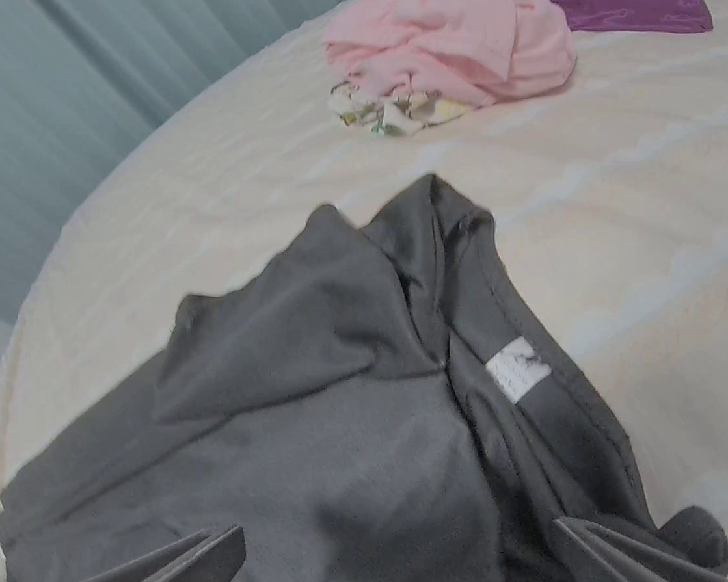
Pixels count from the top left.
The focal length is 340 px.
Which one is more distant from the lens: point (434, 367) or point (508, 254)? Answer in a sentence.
Point (508, 254), it's more distant.

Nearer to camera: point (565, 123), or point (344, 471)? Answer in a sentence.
That's point (344, 471).

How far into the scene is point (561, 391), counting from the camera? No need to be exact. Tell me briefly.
11 cm or so.

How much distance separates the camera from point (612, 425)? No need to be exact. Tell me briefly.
Roughly 9 cm from the viewpoint.

